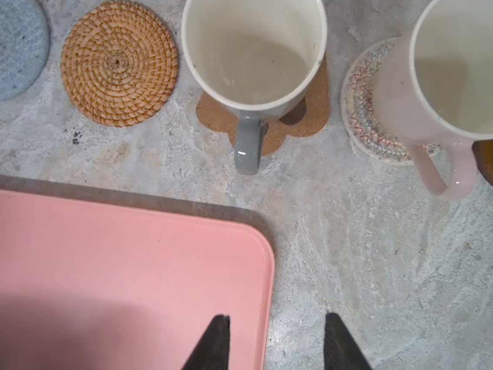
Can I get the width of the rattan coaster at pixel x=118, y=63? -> 108 mm
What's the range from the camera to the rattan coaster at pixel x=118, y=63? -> 274 mm
